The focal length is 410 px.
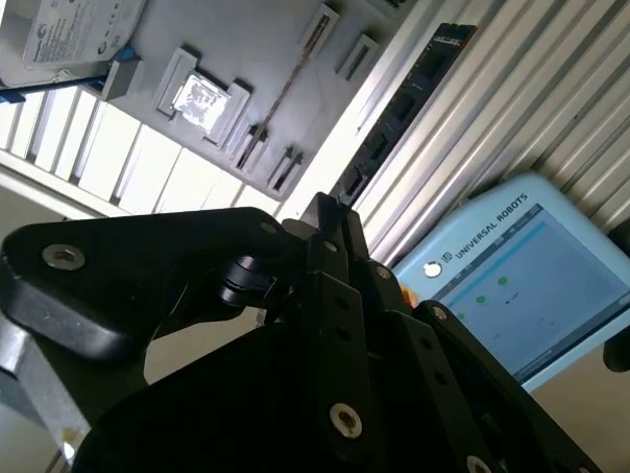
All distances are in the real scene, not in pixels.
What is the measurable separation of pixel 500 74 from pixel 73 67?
31.9cm

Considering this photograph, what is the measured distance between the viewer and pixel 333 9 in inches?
12.17

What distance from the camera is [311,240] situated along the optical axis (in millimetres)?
115

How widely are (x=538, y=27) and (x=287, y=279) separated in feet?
1.092

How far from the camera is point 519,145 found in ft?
1.197

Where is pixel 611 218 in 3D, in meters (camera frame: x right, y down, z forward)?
(0.291, -0.017, 0.398)

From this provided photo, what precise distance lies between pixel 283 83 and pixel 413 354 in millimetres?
295

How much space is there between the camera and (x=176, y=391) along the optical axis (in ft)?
0.215

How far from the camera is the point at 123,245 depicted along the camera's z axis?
81 mm

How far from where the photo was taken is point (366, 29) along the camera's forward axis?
31.7 centimetres

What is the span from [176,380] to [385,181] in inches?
13.16

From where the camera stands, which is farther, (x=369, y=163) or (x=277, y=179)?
(x=277, y=179)

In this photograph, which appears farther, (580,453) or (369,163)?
(369,163)

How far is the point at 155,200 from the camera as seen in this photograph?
1.286 feet

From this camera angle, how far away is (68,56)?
0.822 ft

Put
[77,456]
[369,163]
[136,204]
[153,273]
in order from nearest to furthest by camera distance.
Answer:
1. [77,456]
2. [153,273]
3. [369,163]
4. [136,204]

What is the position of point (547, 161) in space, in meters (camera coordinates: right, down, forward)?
(0.211, -0.068, 0.371)

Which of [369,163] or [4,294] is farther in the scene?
[369,163]

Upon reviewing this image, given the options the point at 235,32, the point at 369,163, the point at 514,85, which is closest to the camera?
the point at 369,163

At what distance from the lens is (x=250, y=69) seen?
32.9cm

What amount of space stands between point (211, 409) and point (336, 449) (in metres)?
0.021

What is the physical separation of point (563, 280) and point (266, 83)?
1.084 ft

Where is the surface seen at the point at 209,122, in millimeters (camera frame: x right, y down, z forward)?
(-87, -93, 338)
